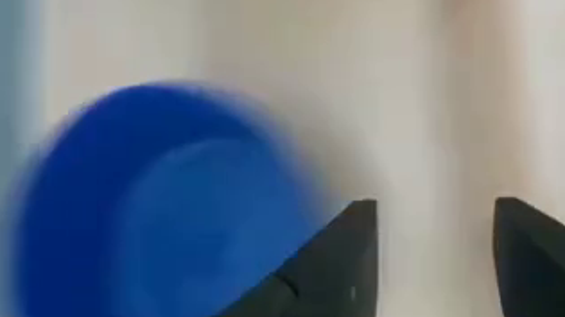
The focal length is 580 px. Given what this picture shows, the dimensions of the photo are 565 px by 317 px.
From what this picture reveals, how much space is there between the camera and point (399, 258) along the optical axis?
370 mm

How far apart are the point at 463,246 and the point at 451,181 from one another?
4.1 cm

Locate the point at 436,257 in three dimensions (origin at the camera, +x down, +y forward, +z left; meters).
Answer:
(0.062, 0.359, -0.097)

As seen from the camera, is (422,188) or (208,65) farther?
(208,65)

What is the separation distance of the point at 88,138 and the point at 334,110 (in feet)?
0.631

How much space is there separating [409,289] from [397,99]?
12.3 centimetres

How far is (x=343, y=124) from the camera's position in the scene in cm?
39.3

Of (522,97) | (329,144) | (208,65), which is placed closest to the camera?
(522,97)

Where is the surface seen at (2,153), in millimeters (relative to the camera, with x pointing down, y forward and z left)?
(-18, 1679, 723)

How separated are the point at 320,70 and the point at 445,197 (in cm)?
12.4

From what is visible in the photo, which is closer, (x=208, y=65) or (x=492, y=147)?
(x=492, y=147)

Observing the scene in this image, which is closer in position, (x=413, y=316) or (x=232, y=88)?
(x=413, y=316)

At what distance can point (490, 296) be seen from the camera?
34.2cm

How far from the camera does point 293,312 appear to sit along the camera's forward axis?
0.066 meters

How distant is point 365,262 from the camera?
0.082 metres

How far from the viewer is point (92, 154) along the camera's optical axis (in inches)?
9.65

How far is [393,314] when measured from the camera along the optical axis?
14.53 inches

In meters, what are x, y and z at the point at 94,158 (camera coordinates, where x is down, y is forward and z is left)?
(0.000, 0.247, 0.073)

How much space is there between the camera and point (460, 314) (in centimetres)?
35.0

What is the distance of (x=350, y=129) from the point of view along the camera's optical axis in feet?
1.279

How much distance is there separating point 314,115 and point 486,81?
0.119 metres

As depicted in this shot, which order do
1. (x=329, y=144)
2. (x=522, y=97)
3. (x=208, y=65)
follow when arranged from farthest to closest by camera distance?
(x=208, y=65), (x=329, y=144), (x=522, y=97)

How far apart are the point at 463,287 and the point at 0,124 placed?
5.240ft
